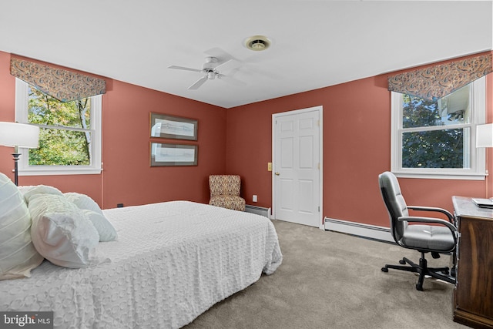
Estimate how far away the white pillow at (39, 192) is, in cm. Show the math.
Endpoints: (24, 200), (61, 191)
True span ~ 24.2 cm
Apparent span = sqrt((61 - 24)**2 + (200 - 191)**2) = 38 px
Focal length ~ 240 px
Depth = focal length * true span / apparent span = 240 * 24.2 / 38 = 152.8 cm
